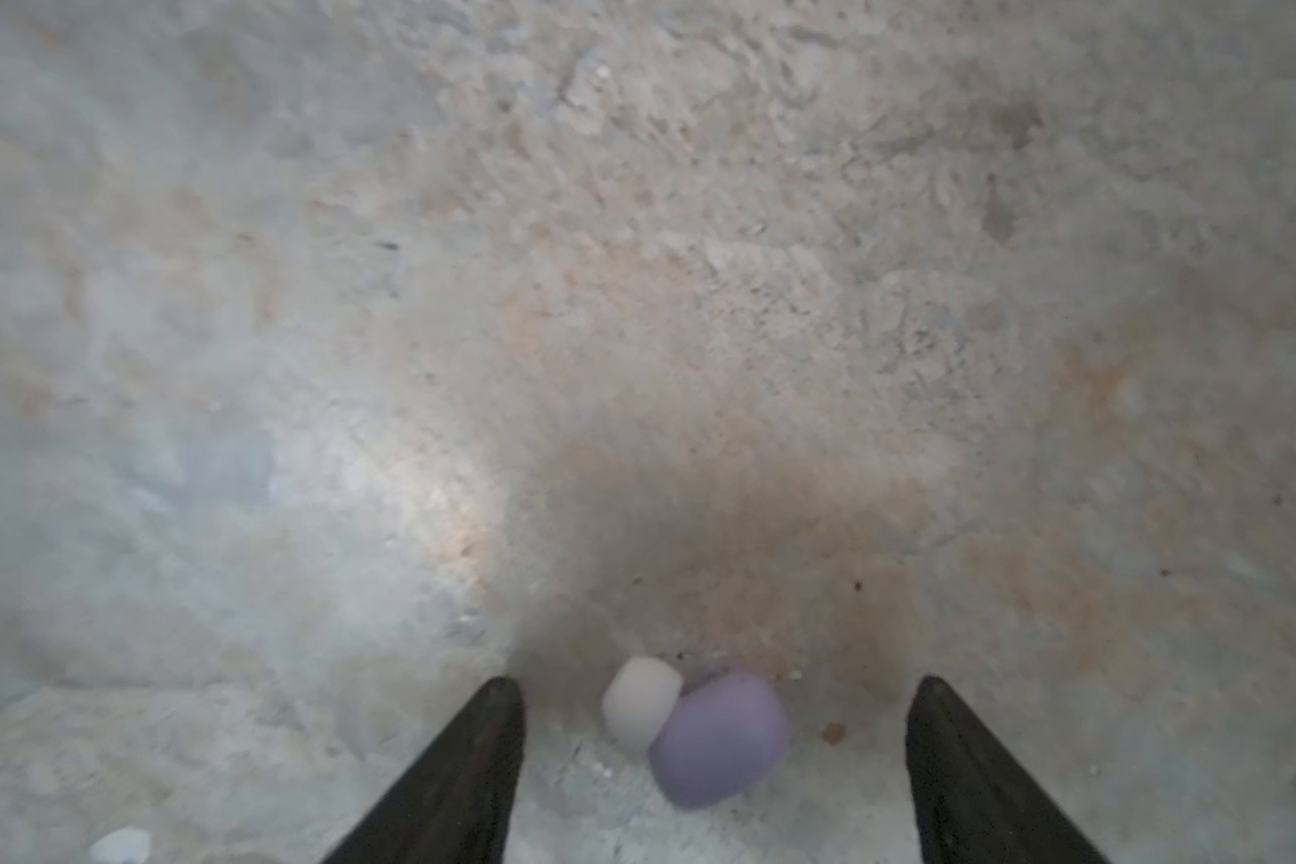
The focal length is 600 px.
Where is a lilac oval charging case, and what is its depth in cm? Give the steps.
Location: (719, 746)
Opposite edges: (654, 773), (783, 708)
Size in pixels = sqrt((783 - 654)^2 + (773 - 708)^2) = 144 px
Actual size ≈ 2.1 cm
Depth = focal length * actual size / size in pixels = 600 * 2.1 / 144 = 8.8 cm
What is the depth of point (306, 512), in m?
0.09
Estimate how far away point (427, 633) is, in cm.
9.5
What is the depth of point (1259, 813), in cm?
10.7
